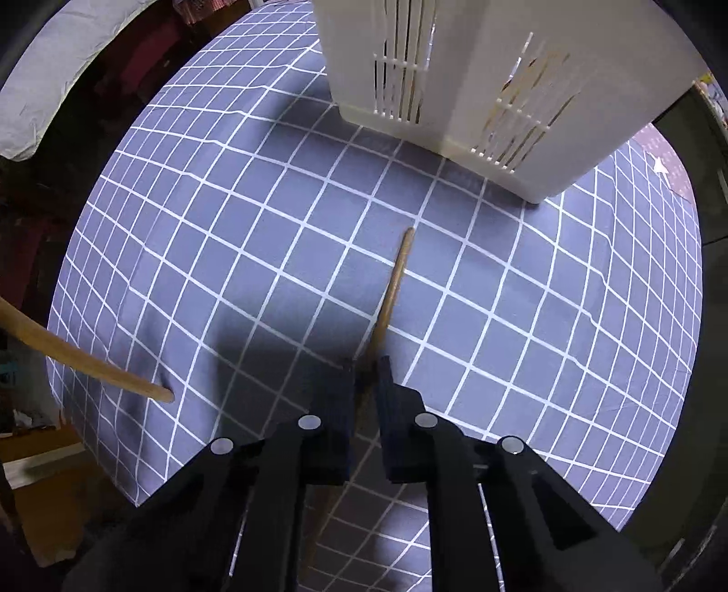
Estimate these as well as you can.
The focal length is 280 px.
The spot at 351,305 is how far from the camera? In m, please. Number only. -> 0.133
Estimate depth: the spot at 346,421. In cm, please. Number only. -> 8.8
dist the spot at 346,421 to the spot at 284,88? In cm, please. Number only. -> 20.7
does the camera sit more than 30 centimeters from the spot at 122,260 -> nope
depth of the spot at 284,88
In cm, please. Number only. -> 15.1
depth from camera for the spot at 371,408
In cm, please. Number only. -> 12.8
